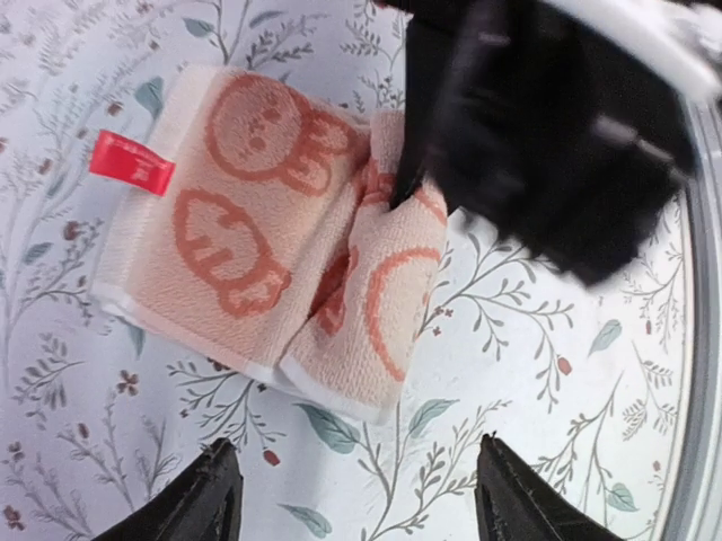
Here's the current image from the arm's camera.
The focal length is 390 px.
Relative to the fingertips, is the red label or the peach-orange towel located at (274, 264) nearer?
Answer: the peach-orange towel
